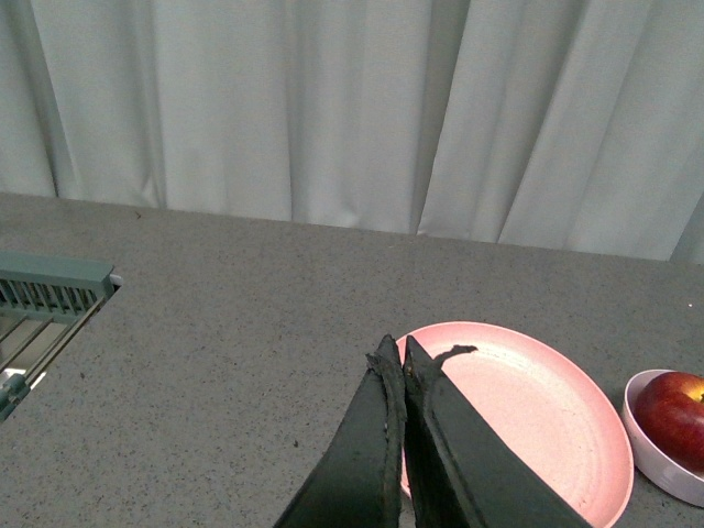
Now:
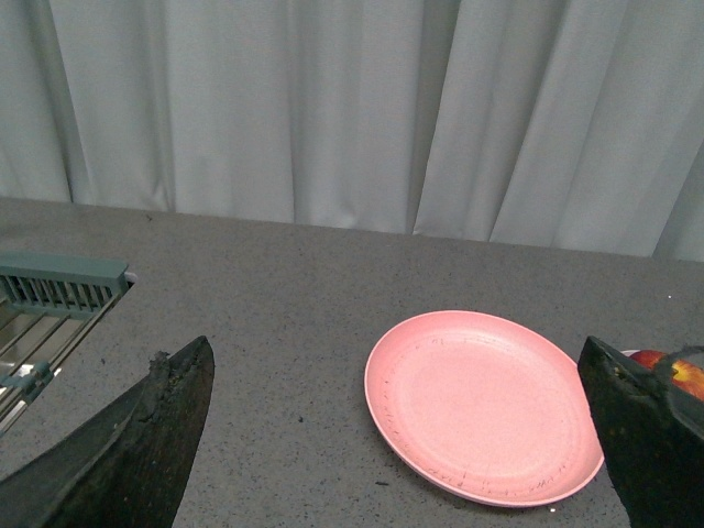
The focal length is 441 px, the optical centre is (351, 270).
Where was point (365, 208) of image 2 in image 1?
[367, 206]
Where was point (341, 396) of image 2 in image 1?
[340, 417]
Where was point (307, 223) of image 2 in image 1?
[305, 222]
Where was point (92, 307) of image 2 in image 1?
[76, 310]
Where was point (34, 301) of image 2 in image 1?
[15, 304]
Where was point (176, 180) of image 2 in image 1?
[167, 175]
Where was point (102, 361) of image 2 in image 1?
[82, 375]
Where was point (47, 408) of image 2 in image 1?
[19, 430]
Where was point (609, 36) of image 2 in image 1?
[635, 24]
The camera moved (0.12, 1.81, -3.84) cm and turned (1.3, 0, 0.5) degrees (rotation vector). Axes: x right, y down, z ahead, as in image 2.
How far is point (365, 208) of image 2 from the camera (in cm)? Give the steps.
In image 1: (367, 206)
Lens distortion: small
Without the rotation = (367, 206) rotated by (-1.3, 0, -0.5) degrees = (366, 216)
Parallax in y = 216 − 208 = 8 px, too small to triangulate
Depth by eye ≈ 73.2 cm
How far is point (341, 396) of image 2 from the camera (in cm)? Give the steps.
In image 1: (340, 417)
Lens distortion: small
Without the rotation = (340, 417) rotated by (-1.3, 0, -0.5) degrees = (341, 428)
Parallax in y = 428 − 396 = 32 px
Pixels from centre = 428 − 270 = 158 px
Depth = (focal length × move down − pixels from centre × move ahead) ÷ parallax = (441 × 1.81 − 158 × (-3.84)) ÷ 32 = (798.21 − (-606.72)) ÷ 32 = 1404.93 ÷ 32 = 43.9 cm
